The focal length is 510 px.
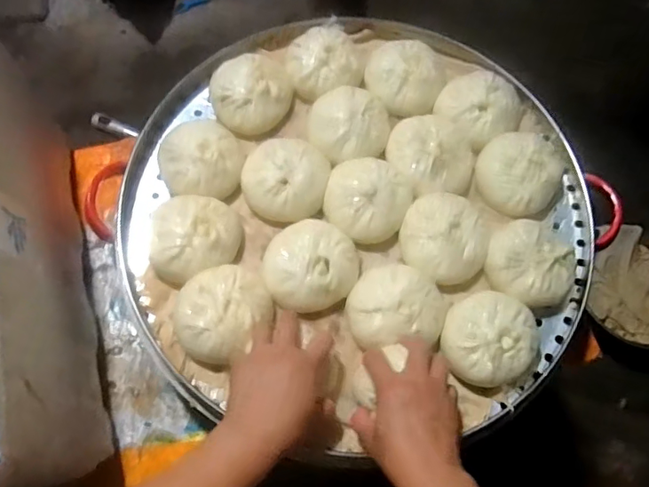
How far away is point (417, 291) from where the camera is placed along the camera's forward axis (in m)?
0.521

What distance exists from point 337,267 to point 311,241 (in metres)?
0.039

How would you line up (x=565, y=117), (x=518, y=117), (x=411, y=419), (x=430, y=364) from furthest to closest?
(x=565, y=117) → (x=518, y=117) → (x=430, y=364) → (x=411, y=419)

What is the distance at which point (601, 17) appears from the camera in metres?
2.005

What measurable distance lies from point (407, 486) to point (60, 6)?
2.114 metres

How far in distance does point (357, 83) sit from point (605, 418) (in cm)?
119.2

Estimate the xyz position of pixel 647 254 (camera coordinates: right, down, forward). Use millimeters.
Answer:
(869, 30, 1366)

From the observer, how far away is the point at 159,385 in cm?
59.7

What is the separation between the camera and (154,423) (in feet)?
1.910

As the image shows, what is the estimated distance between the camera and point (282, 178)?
56.2 centimetres

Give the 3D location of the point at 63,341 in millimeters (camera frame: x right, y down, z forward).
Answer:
(-253, 95, 492)

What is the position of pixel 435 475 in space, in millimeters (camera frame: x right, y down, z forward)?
(86, 179, 392)

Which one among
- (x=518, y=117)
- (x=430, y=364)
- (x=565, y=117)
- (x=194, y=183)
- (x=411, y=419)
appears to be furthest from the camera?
(x=565, y=117)

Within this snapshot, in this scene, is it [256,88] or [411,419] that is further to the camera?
[256,88]

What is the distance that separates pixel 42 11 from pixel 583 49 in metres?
2.092

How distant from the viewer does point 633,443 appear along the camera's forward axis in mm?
1318

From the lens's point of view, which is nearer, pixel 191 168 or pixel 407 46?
pixel 191 168

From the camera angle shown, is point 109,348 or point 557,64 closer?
point 109,348

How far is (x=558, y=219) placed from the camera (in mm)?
600

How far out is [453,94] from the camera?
0.622 m

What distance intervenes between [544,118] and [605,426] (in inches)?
41.88

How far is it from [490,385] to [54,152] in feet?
1.878

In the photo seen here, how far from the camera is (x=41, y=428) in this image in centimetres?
39.7
